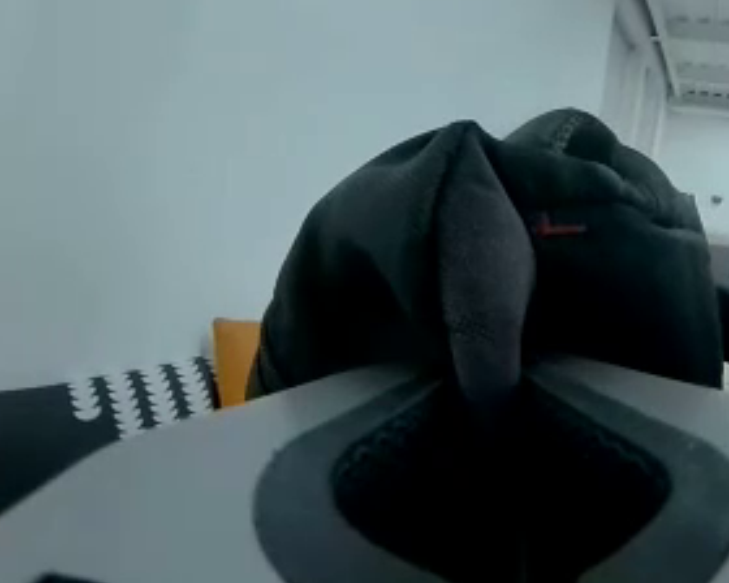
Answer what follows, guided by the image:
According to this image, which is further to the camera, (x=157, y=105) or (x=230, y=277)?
(x=230, y=277)

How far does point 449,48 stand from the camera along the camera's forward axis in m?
0.899

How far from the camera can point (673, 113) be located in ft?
10.412

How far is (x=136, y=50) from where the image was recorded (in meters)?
0.507

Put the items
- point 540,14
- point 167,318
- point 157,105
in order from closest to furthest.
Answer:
point 157,105, point 167,318, point 540,14

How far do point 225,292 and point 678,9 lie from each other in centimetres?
360.9

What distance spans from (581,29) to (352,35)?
55.13 inches

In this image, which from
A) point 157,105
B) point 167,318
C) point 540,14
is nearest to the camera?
point 157,105

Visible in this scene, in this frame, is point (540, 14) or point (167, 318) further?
point (540, 14)

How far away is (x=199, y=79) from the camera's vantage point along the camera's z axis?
586 mm

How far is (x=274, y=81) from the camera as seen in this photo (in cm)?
66.6

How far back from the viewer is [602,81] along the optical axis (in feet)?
5.589

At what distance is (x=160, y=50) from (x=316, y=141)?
1.112 ft

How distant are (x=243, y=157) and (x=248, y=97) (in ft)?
0.348

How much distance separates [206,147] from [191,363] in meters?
0.388

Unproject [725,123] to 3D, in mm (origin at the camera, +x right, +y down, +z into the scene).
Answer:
(3855, -1588, 2801)

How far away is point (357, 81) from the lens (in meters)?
0.775

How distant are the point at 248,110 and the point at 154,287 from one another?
1.107ft

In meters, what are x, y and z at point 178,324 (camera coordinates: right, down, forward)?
(-0.328, 0.068, 0.736)

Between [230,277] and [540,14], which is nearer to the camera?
[230,277]

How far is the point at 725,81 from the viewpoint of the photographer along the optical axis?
2.401 metres

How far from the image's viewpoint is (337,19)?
2.225 feet

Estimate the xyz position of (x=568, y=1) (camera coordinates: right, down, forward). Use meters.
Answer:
(0.837, -1.234, 1.215)
